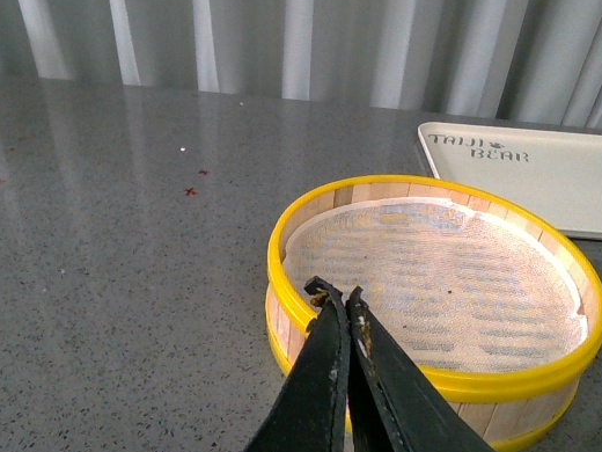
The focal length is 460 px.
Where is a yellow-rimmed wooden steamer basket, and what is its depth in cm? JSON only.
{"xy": [507, 394], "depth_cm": 22.6}
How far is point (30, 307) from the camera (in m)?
0.341
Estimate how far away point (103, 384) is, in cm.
28.8
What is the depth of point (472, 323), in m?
0.311
